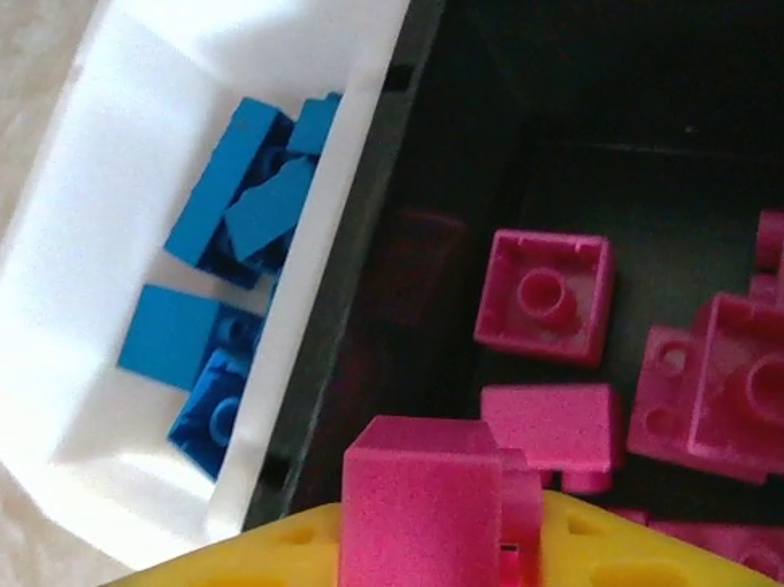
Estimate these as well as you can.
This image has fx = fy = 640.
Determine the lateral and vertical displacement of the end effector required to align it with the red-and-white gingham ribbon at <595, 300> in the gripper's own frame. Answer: I'd need a view that shows the red-and-white gingham ribbon, and this one doesn't.
